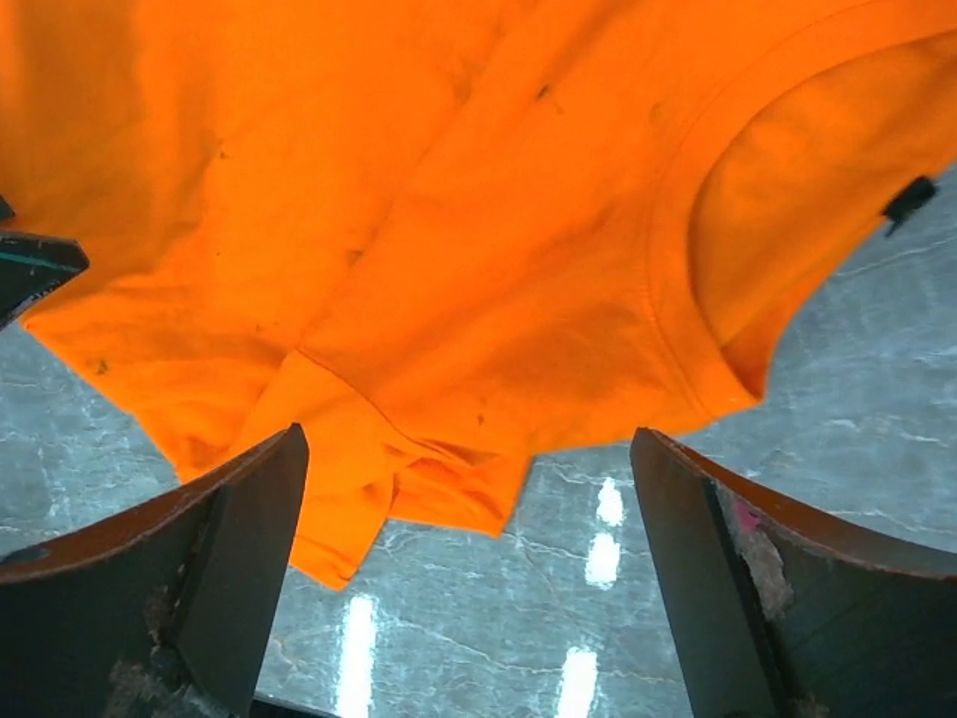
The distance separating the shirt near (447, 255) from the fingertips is 0.128m.
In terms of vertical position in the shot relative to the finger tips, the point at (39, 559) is further down.
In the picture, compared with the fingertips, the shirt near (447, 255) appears higher.
